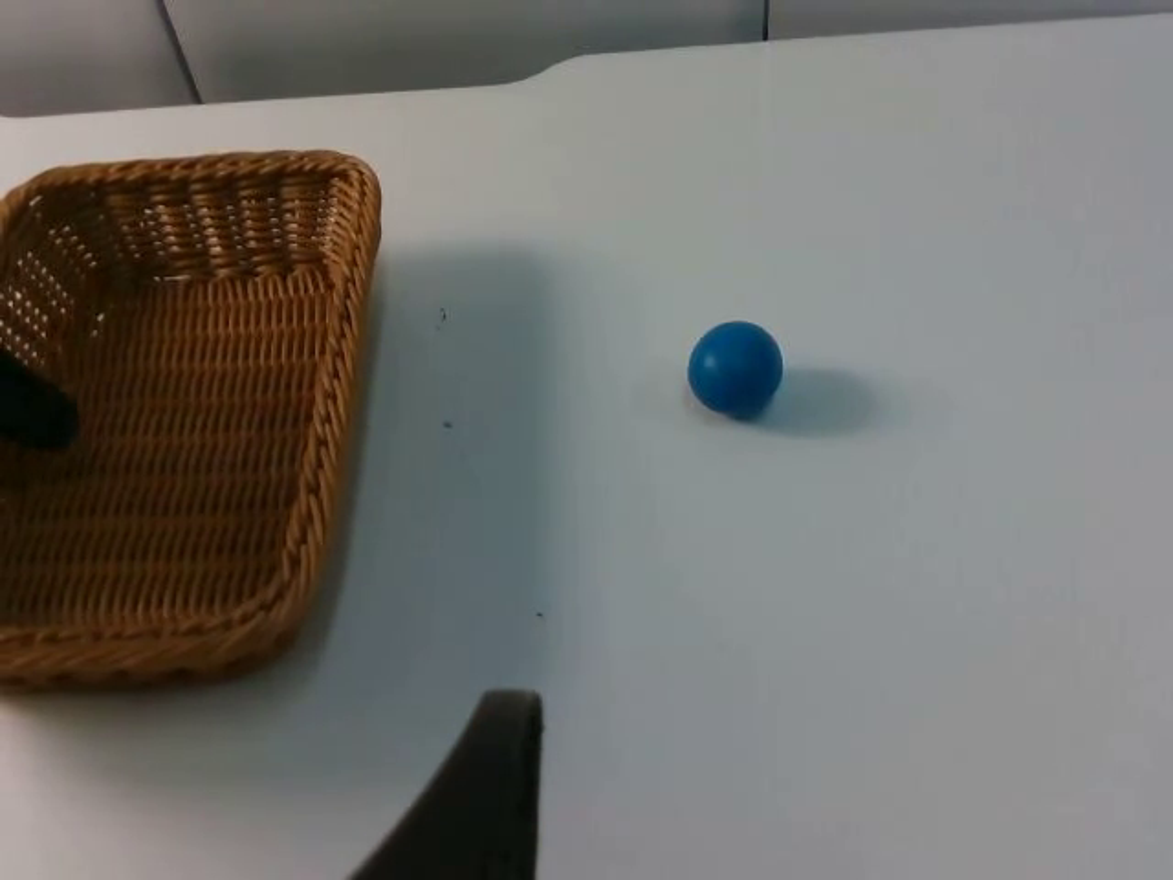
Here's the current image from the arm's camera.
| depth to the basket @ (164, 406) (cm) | 53.1 |
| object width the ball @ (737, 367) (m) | 0.041 |
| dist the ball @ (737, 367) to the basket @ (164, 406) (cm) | 26.9 |
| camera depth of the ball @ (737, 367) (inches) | 19.0 |
